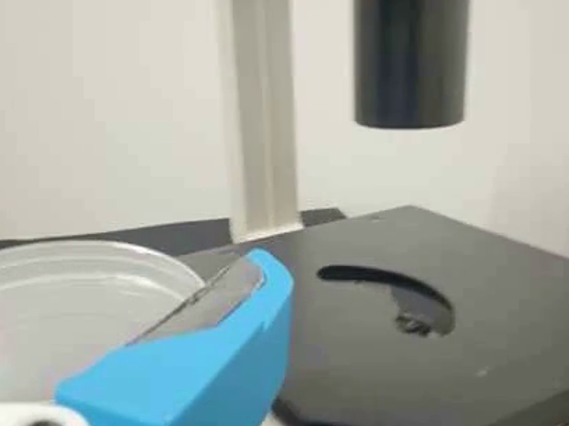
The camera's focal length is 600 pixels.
**Tell me the distance from the viewpoint to the point at (18, 107). [inches]**
The point at (18, 107) sits about 32.4 in away.

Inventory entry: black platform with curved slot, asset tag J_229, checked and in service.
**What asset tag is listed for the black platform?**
The asset tag listed is J_229.

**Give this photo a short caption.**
Blue gripper finger beside a black platform

**The point at (353, 368) or the point at (31, 49), which one's closer?**
The point at (353, 368) is nearer.

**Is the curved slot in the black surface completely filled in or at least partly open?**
At least partly open

**Compare the depth of the point at (414, 63) and the point at (279, 199); which is closer to the camera?**
The point at (414, 63), it seems.

**Depth reading at the stage at (486, 337) (inches)?**
About 9.4 in.

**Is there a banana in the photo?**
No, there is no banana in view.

